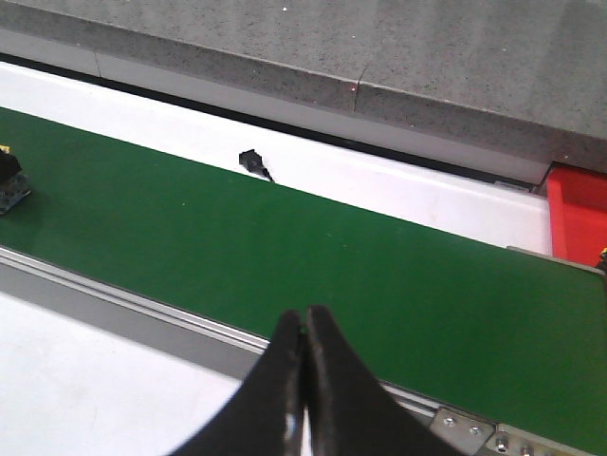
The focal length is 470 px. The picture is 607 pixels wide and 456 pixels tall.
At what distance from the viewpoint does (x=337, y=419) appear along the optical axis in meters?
0.07

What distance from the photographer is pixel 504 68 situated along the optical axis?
0.55 meters

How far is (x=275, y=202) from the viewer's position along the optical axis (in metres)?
0.40

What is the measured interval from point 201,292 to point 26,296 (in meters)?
0.17

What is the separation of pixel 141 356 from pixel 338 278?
0.549 feet

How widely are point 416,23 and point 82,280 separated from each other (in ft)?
1.74

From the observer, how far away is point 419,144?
55.4cm

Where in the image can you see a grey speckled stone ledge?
[380, 47]

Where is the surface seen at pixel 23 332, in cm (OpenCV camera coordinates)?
(-22.4, 9.3, 38.0)

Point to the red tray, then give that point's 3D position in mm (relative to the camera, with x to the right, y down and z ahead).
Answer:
[578, 215], at (303, -2, 515)

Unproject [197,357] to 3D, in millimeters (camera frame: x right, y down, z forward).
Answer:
(-79, 107, 358)

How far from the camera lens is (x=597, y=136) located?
46.2 cm

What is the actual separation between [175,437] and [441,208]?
0.34 metres

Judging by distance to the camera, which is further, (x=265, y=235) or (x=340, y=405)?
(x=265, y=235)

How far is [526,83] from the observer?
0.53 m

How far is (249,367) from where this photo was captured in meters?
0.34

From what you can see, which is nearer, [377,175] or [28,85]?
[377,175]

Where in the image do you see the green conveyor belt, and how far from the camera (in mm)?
[285,247], 367 mm

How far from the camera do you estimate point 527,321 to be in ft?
1.09

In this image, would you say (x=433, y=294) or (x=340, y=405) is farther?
(x=433, y=294)
